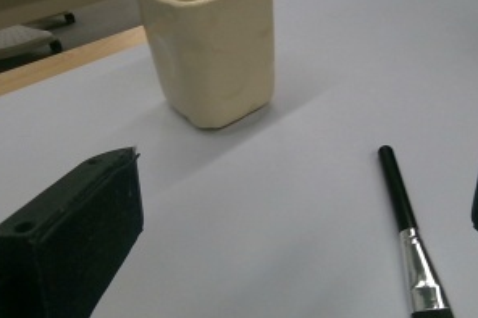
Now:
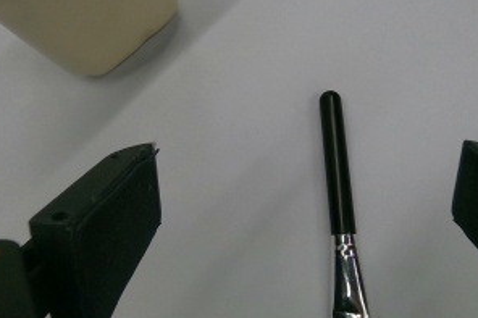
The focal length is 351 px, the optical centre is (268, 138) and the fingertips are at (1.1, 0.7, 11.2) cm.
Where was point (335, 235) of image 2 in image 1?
[404, 231]
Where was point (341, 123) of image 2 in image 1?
[397, 162]
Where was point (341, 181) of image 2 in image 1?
[403, 194]
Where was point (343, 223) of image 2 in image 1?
[410, 220]
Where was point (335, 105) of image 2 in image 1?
[390, 153]
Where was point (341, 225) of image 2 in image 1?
[409, 221]
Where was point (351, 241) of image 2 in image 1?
[417, 235]
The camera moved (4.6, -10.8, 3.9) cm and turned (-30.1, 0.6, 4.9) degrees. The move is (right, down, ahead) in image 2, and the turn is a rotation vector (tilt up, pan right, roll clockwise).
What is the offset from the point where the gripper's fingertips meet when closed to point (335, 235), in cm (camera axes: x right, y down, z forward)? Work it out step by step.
In image 1: (404, 231)
Lens distortion: small
With the camera's turn undone = (404, 231) rotated by (30.1, -0.6, -4.9) degrees = (401, 30)
Parallax in y = 30 − 235 = -205 px
Pixels from centre = 30 − 138 = -108 px
Depth = (focal length × move down − pixels from centre × move ahead) ÷ parallax = (351 × (-10.8) − (-108) × 3.9) ÷ (-205) = (-3790.8 − (-421.2)) ÷ (-205) = -3369.6 ÷ (-205) = 16.4 cm
Right of the camera = (x − centre x) × depth ÷ focal length = (335 − 268) × 16.4 ÷ 351 = 3.1 cm
Down from the camera = (y − centre y) × depth ÷ focal length = (235 − 138) × 16.4 ÷ 351 = 4.5 cm
From the fingertips = (right, down, depth) − fingertips = (3.1, 4.5, 16.4) − (1.1, 0.7, 11.2) = (2.0, 3.8, 5.2) cm
Between the fingers? no
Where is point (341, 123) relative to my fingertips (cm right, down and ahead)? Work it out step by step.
In image 1: (397, 162)
Lens distortion: small
With the camera's turn undone = (397, 162) rotated by (30.1, -0.6, -4.9) degrees = (401, -47)
Parallax in y = -47 − 123 = -170 px
Pixels from centre = -47 − 138 = -185 px
Depth = (focal length × move down − pixels from centre × move ahead) ÷ parallax = (351 × (-10.8) − (-185) × 3.9) ÷ (-170) = (-3790.8 − (-721.5)) ÷ (-170) = -3069.3 ÷ (-170) = 18.1 cm
Right of the camera = (x − centre x) × depth ÷ focal length = (341 − 268) × 18.1 ÷ 351 = 3.8 cm
Down from the camera = (y − centre y) × depth ÷ focal length = (123 − 138) × 18.1 ÷ 351 = -0.8 cm
From the fingertips = (right, down, depth) − fingertips = (3.8, -0.8, 18.1) − (1.1, 0.7, 11.2) = (2.7, -1.5, 6.9) cm
Between the fingers? no
